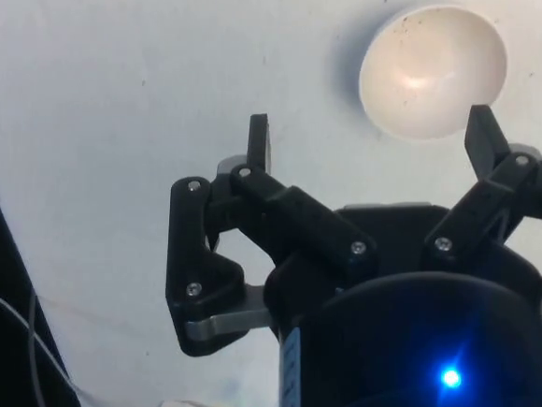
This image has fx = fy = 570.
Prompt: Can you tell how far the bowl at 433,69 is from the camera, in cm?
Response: Roughly 50.2 centimetres from the viewpoint.

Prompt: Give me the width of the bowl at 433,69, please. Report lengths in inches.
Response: It measures about 4.6 inches.

